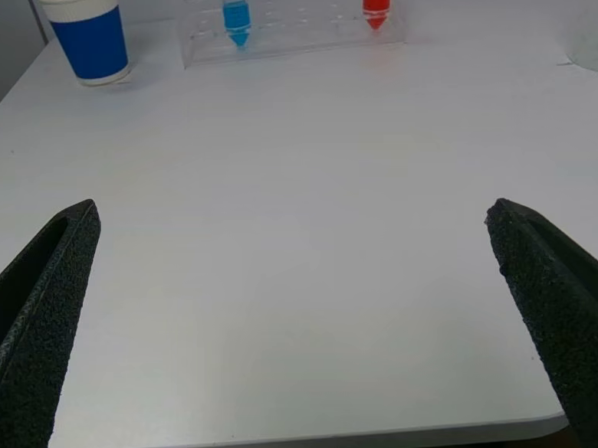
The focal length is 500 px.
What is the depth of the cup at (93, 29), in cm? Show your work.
Physical size: about 6.7 cm
Opposite edges: (56, 36), (122, 25)
Size in the image = sqrt((122 - 56)^2 + (36 - 25)^2) = 67 px
Distance from the camera = focal length * physical size / size in the image = 500 * 6.7 / 67 = 50.0 cm
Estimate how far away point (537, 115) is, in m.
0.387
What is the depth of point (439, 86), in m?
0.441
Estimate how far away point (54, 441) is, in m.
0.227
